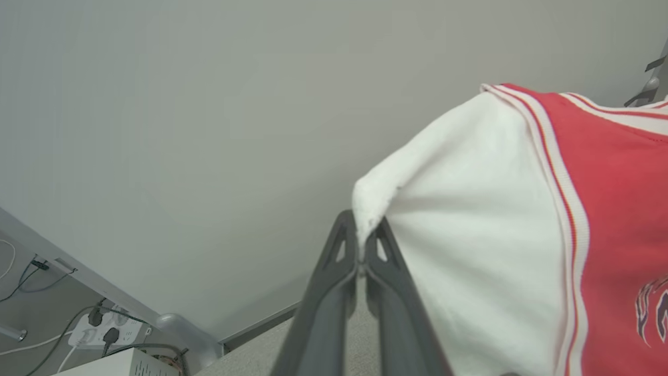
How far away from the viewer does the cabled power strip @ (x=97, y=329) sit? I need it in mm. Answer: Depth: 882 millimeters.
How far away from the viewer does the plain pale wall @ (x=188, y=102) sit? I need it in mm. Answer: Depth: 382 millimeters.
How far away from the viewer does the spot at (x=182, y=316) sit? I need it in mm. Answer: Depth: 608 millimeters.
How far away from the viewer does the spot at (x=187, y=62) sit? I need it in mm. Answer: Depth: 357 millimeters.
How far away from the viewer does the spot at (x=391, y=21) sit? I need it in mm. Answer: Depth: 406 millimeters.
